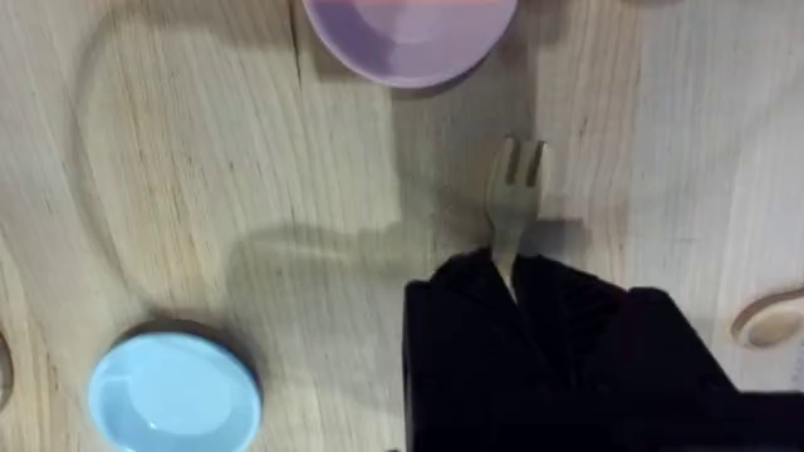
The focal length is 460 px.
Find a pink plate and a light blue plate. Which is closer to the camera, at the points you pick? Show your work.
Pink plate: pixel (410, 38), depth ≈ 17.4 cm
Light blue plate: pixel (173, 392), depth ≈ 22.2 cm
Depths: 17.4 < 22.2
Answer: pink plate
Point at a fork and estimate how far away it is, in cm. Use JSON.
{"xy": [515, 201], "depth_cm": 19.9}
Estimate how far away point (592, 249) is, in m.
0.21
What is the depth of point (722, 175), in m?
0.20
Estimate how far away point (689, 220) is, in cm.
20.6
